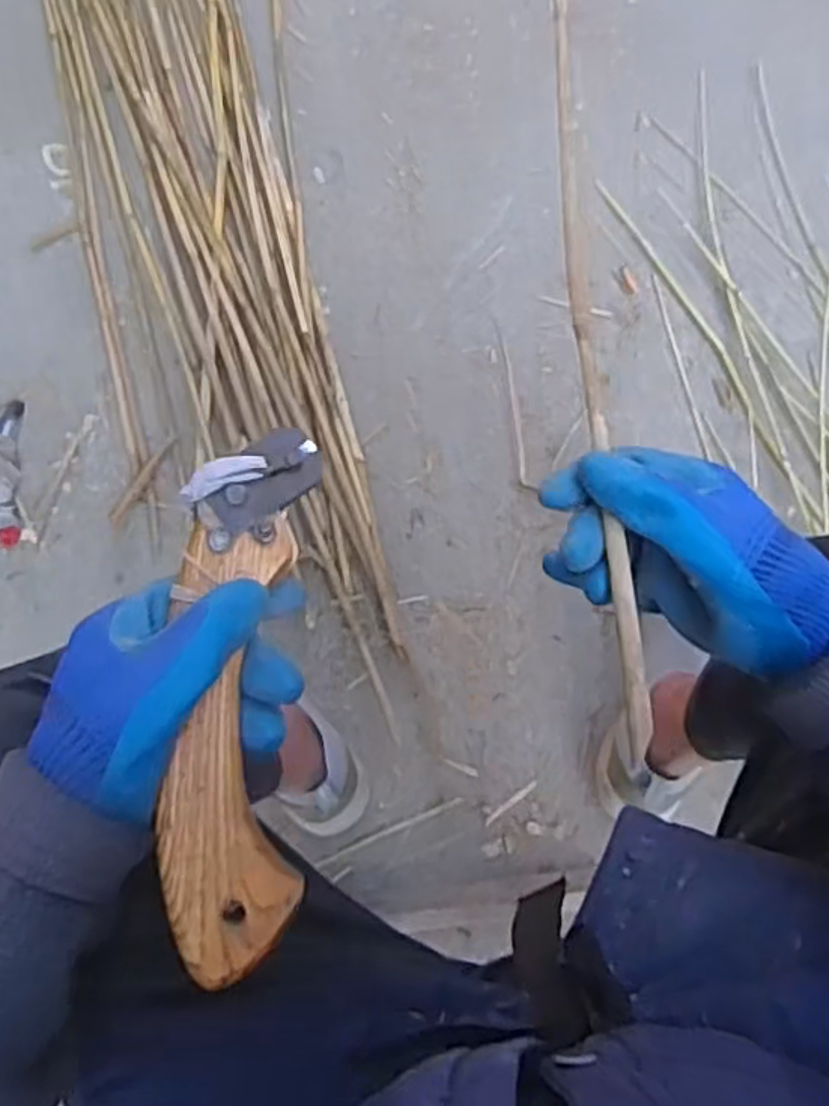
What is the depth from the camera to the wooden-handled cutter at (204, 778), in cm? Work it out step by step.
Edge pixels: (250, 444), (225, 988)
Real size parallel to the image plane ≈ 23.0 cm
Apparent size = √((250 - 225)² + (988 - 444)²) = 545 px
Focal length ≈ 890 px
Depth = focal length · real size / apparent size = 890 · 23.0 / 545 = 37.6 cm
